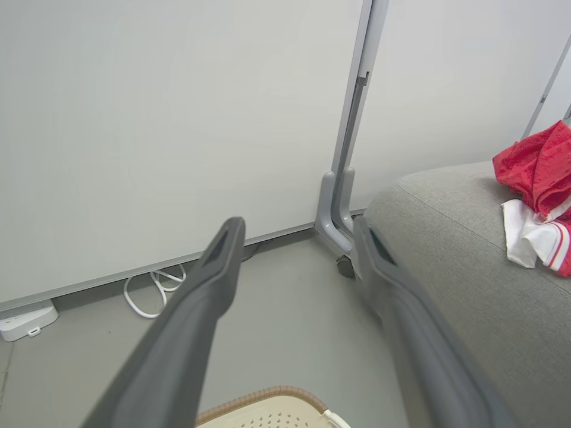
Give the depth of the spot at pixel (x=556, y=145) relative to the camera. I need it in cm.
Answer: 39.9
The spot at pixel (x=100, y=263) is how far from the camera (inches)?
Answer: 24.1
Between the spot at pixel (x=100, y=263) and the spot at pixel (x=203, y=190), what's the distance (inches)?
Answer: 9.9
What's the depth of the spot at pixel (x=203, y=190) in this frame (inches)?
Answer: 25.3
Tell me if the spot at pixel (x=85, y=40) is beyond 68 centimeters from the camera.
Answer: Nope
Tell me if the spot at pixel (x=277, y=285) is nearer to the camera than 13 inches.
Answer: Nope
